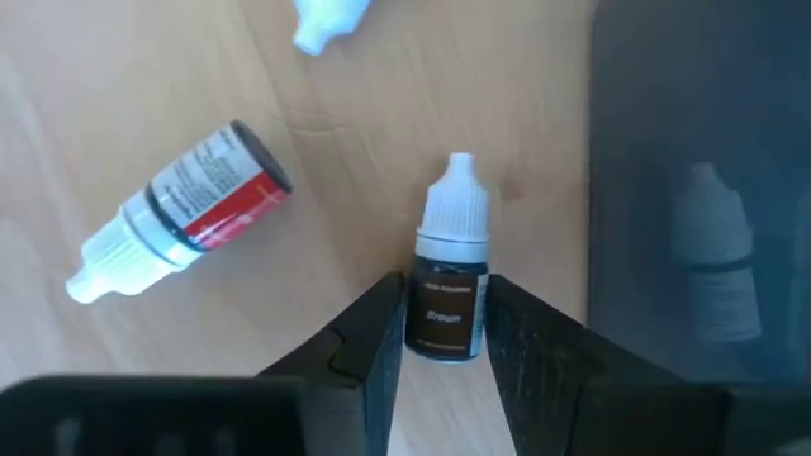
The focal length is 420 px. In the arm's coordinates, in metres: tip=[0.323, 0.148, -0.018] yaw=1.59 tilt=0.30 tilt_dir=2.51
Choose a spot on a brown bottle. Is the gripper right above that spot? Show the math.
Brown bottle: pixel (445, 274)
Spot straight below the gripper: (444, 297)
Error right in the image ≈ -0.004 m
Error up in the image ≈ 0.010 m
Image right, in the arm's axes = (cos(yaw), sin(yaw)) = (cos(1.59), sin(1.59)) = (-0.019, 1.000)
Image up, in the arm's axes = (-sin(yaw), cos(yaw)) = (-1.000, -0.019)
Move = error right × image right + error up × image up = -0.004 × (-0.019, 1.000) + 0.010 × (-1.000, -0.019) = (-0.010, -0.004) m
Goal = tip + move = (0.323, 0.148) + (-0.010, -0.004) = (0.313, 0.144) m
Length of the move = √((-0.010)² + (-0.004)²) = 0.011 m
Lined up (within 0.02 m)? 0.011 < 0.02, so yes
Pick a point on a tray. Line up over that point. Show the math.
Tray: pixel (638, 196)
Spot straight below the gripper: (444, 297)
Error right in the image ≈ 0.057 m
Error up in the image ≈ 0.026 m
Image right, in the arm's axes = (cos(yaw), sin(yaw)) = (cos(1.59), sin(1.59)) = (-0.019, 1.000)
Image up, in the arm's axes = (-sin(yaw), cos(yaw)) = (-1.000, -0.019)
Move = error right × image right + error up × image up = 0.057 × (-0.019, 1.000) + 0.026 × (-1.000, -0.019) = (-0.027, 0.057) m
Goal = tip + move = (0.323, 0.148) + (-0.027, 0.057) = (0.296, 0.205) m
Length of the move = √((-0.027)² + 0.057²) = 0.063 m
Lined up before moving (within 0.02 m)? 0.063 ≥ 0.02, so no
